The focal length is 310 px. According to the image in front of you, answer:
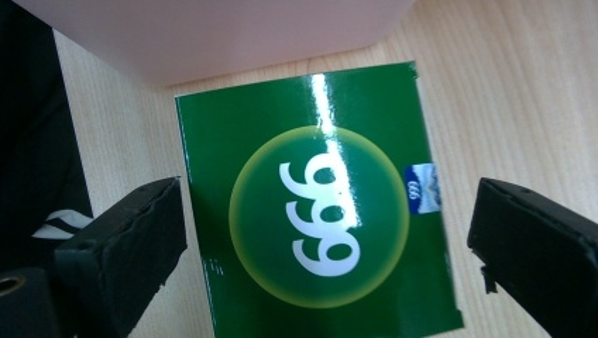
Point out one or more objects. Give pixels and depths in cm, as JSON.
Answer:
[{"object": "green packet", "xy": [318, 204], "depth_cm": 9.1}]

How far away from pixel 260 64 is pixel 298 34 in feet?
0.108

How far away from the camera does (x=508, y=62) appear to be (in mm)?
179

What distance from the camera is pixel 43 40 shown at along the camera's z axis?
193mm

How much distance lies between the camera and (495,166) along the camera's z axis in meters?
0.176

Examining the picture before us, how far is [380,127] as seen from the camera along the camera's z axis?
0.093 m

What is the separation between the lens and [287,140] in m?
0.092

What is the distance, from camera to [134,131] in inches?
6.36

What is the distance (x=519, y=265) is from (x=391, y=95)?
0.184ft

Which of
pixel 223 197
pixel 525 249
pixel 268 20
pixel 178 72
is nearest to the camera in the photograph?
pixel 525 249

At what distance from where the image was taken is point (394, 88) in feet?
0.309

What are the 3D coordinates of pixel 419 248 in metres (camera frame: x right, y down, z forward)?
(0.037, 0.024, 0.093)

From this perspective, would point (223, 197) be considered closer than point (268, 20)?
Yes

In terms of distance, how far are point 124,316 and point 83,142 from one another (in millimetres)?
131

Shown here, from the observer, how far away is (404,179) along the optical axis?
0.093 meters

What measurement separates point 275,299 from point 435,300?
4.8 centimetres

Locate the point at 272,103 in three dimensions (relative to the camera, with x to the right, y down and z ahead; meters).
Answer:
(-0.008, -0.020, 0.092)

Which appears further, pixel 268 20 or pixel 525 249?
pixel 268 20
